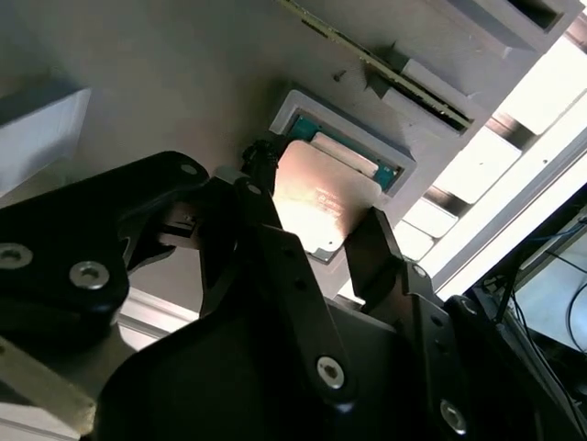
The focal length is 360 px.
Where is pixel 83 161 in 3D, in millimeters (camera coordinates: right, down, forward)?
(-91, -24, 156)

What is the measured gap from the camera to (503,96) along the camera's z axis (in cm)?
13.9

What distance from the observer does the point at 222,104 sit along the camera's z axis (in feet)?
0.469

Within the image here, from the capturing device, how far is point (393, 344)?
88 mm

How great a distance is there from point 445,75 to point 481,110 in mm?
25

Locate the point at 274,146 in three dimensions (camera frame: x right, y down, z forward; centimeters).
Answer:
(-0.7, -2.8, 14.4)

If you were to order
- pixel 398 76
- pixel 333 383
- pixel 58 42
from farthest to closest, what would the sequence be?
pixel 58 42 → pixel 398 76 → pixel 333 383

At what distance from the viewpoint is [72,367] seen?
6.0cm

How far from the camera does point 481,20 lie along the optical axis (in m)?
0.117

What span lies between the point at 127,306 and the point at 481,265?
0.655ft

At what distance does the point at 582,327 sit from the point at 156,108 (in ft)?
5.153

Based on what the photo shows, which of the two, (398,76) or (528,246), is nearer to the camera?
(398,76)

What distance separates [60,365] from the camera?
0.195 feet

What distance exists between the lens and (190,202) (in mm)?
105

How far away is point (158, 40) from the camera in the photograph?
13.1cm

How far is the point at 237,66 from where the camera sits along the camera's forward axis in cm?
13.5

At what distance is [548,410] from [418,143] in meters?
0.099

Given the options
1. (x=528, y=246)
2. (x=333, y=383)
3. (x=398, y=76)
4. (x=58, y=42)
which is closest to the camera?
(x=333, y=383)

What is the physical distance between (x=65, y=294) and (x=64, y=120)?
4.02 inches

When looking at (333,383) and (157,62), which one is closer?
(333,383)

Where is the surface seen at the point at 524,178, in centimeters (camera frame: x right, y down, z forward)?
(10.6, -1.8, 16.5)

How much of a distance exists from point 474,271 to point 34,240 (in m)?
0.195

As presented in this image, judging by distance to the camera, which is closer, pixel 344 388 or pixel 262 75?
pixel 344 388
